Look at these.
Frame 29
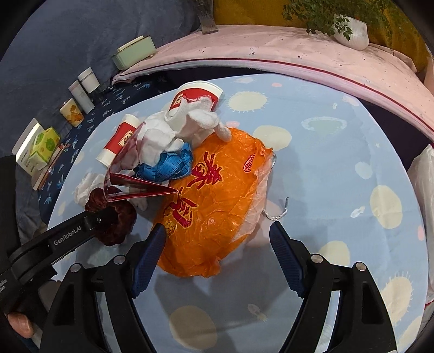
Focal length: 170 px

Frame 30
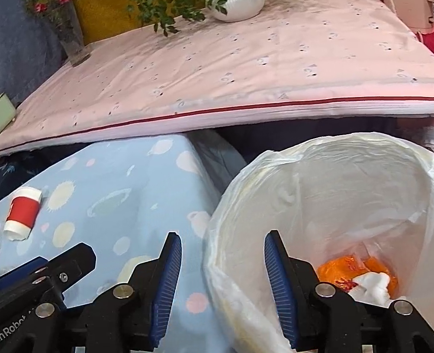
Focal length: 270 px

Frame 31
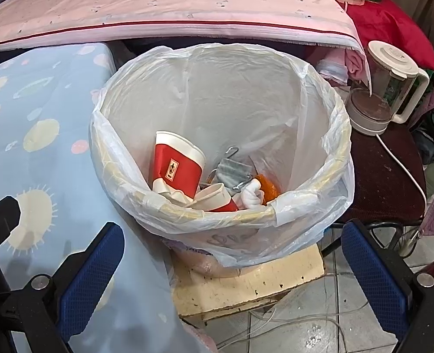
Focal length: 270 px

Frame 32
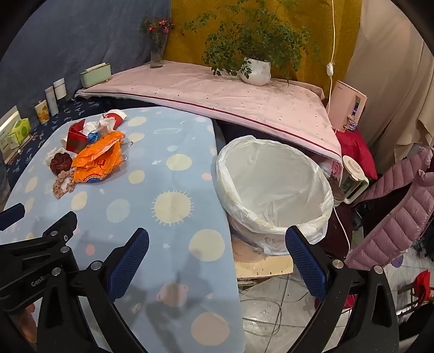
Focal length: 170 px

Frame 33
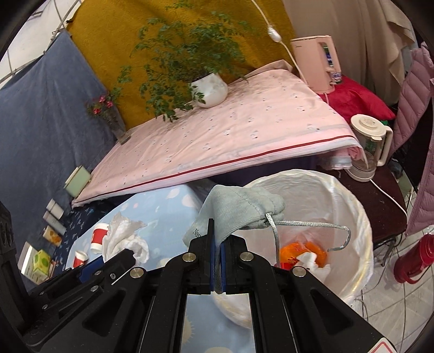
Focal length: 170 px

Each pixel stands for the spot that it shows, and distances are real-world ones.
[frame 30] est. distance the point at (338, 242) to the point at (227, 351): 27 cm.
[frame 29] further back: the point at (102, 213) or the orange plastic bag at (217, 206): The point at (102, 213).
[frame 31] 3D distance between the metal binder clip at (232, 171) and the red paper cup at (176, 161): 12 cm.
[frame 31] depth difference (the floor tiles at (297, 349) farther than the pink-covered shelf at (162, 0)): 31 cm.
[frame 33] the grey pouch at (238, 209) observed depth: 11 cm.
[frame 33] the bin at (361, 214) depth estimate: 16 cm.
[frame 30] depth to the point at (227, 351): 17 cm.
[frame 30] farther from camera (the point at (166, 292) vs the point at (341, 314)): The point at (166, 292).
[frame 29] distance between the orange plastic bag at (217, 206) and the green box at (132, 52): 80 cm.
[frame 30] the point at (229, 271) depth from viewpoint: 21 cm.
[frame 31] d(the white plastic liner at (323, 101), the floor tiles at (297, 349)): 80 cm.
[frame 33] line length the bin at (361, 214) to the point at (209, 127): 48 cm.
